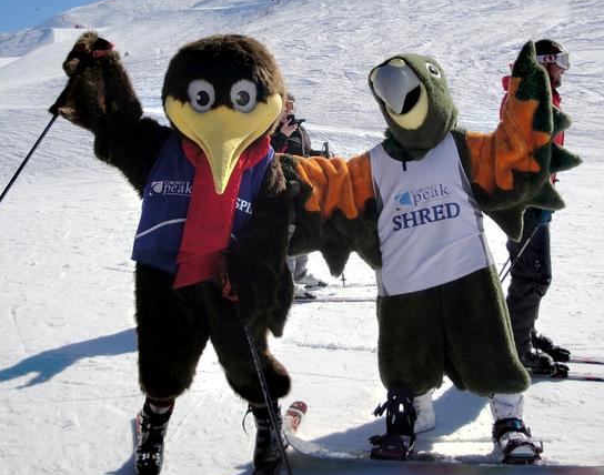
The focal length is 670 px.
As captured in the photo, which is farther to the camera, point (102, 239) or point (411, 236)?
point (102, 239)

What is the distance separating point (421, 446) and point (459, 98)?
12741mm

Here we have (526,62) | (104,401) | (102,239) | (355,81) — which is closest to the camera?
(526,62)

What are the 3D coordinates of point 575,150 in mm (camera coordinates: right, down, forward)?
(4556, -1451, 11195)

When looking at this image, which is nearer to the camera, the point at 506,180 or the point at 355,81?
the point at 506,180

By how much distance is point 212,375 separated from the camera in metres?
3.71

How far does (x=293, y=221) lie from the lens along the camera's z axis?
2676 millimetres

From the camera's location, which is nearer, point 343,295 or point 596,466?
point 596,466

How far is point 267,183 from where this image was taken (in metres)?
2.58

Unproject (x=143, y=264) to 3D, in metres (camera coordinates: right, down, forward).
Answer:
(-0.61, 0.10, 2.60)

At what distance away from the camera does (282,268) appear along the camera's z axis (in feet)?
8.53

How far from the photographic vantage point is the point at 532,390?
343 centimetres

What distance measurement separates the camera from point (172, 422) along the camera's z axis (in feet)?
10.7

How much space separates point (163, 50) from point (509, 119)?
22.9 meters

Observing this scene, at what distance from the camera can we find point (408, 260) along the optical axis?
8.78ft

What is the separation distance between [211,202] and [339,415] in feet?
4.53

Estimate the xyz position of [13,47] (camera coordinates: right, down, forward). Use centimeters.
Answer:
(-2039, -1348, 4783)

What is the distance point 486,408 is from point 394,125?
1519 mm

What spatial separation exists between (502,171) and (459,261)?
1.27 ft

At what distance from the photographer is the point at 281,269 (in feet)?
8.47

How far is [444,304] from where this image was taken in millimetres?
2664

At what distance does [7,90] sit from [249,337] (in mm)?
17734

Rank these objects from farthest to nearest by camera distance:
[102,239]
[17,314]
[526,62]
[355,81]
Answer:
[355,81], [102,239], [17,314], [526,62]
